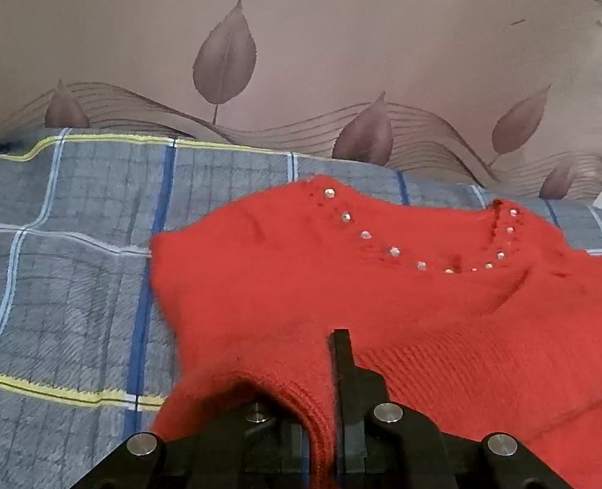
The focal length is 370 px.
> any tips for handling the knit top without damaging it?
grip gently, don't snag or stretch it
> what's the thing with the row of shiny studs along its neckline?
a red knit sweater
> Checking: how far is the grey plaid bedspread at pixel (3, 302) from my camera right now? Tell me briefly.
Roughly 17.9 cm from the viewpoint.
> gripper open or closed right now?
closed, pinching some fabric
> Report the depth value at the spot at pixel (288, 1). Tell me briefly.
That's 24.2 cm.
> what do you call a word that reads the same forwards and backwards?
a palindrome
